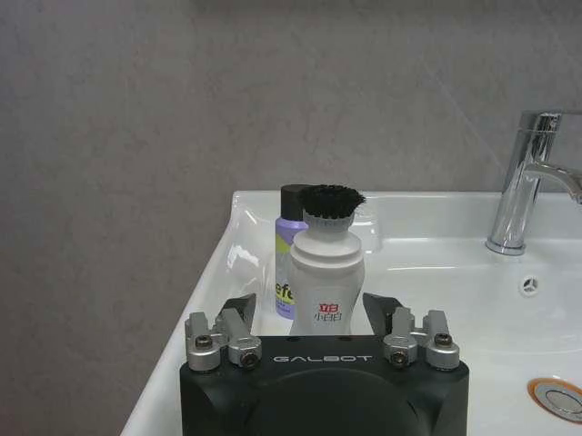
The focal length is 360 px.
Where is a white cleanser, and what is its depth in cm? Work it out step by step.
Position in the image: (325, 272)
Edge pixels: (289, 260), (364, 260)
Span in the image = 364 - 289 = 75 px
Actual span ≈ 3.8 cm
Depth = focal length × actual span / span in the image = 360 × 3.8 / 75 = 18.2 cm
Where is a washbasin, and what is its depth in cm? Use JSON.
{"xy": [428, 263], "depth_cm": 47.4}
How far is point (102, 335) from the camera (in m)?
0.618
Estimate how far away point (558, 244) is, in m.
0.538
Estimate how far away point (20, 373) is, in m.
0.639
